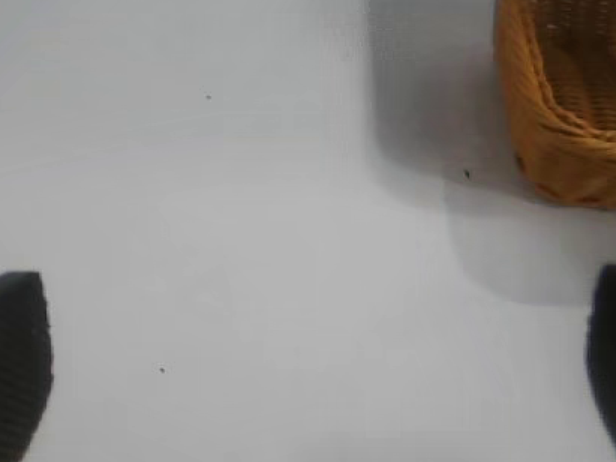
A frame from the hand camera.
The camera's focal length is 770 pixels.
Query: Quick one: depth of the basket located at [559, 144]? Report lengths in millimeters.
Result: approx. 345 millimeters
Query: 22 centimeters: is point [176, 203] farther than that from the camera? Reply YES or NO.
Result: YES
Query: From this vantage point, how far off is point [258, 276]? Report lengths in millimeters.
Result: approx. 368 millimeters
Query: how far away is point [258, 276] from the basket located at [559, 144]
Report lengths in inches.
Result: approx. 5.9 inches
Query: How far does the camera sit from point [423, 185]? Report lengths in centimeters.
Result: approx. 40.9 centimeters
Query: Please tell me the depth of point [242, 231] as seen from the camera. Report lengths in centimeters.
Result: approx. 38.1 centimeters
